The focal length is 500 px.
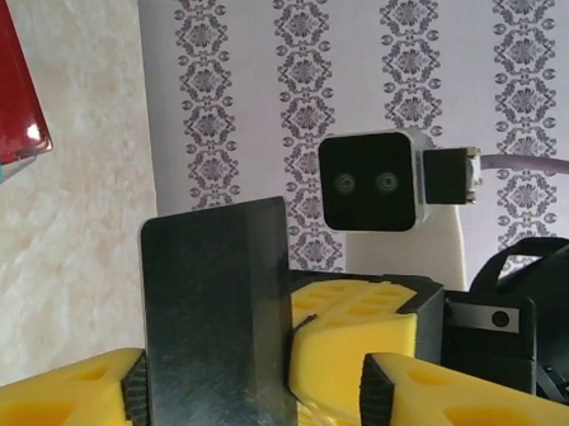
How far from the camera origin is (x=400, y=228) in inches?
8.16

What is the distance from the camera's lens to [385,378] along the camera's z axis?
81 millimetres

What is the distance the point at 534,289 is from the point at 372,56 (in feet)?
1.497

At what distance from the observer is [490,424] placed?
0.244 feet

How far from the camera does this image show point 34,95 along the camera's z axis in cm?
25.7

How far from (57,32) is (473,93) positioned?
1.591 feet

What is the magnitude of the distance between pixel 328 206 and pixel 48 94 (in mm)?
301

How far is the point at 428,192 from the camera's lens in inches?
8.20

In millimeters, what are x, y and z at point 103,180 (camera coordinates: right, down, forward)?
(-185, -33, 501)

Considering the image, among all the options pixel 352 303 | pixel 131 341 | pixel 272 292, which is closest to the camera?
pixel 272 292

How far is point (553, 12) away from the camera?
61.0cm

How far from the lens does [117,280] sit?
1.716 ft

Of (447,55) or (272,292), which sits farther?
(447,55)

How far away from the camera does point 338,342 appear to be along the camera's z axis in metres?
0.135

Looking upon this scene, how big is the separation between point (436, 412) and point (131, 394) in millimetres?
45

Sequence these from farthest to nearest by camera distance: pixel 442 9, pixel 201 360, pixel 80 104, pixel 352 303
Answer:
pixel 442 9
pixel 80 104
pixel 352 303
pixel 201 360

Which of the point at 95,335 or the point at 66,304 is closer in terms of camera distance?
the point at 66,304

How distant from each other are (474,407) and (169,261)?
56 mm

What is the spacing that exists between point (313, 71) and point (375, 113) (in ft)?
0.319

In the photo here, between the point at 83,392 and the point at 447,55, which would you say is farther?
the point at 447,55

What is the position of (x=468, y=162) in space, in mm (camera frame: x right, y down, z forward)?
(73, -20, 202)

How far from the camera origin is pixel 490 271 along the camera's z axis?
0.272 metres

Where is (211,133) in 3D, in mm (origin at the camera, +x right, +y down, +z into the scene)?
(-99, -108, 670)
